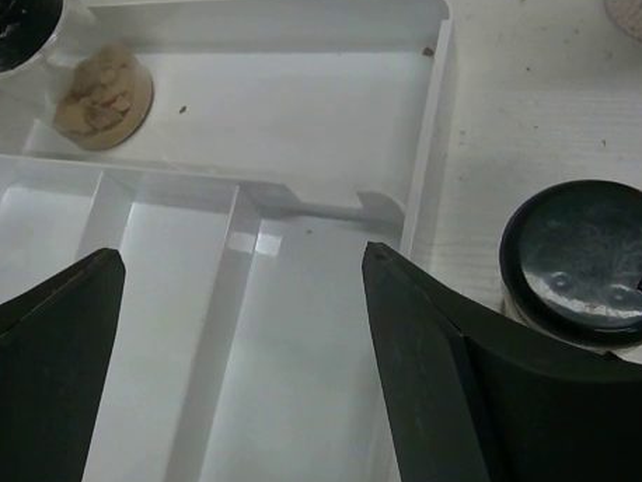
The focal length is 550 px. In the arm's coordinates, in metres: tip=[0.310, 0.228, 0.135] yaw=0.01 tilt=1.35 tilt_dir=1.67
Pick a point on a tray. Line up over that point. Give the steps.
Tray: pixel (244, 202)
Spot straight below the gripper: (346, 335)
Error right in the image: about -0.037 m
Error up in the image: about 0.060 m
Image right, in the arm's axes = (cos(yaw), sin(yaw)) = (cos(0.01), sin(0.01)) = (1.000, 0.010)
Image up, in the arm's axes = (-sin(yaw), cos(yaw)) = (-0.010, 1.000)
Move = error right * image right + error up * image up = -0.037 * (1.000, 0.010) + 0.060 * (-0.010, 1.000) = (-0.038, 0.060) m
Goal = tip + move = (0.310, 0.228) + (-0.038, 0.060) = (0.272, 0.288) m
Length of the move = sqrt((-0.038)^2 + 0.060^2) = 0.071 m
Already lined up (within 0.02 m)? 0.071 >= 0.02, so no
